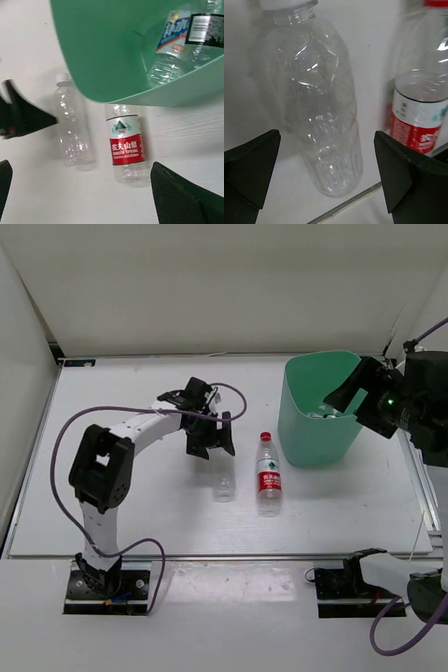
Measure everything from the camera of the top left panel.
From the end effector fingertips to the mint-green bin at (97, 46) it is 22.6 centimeters.
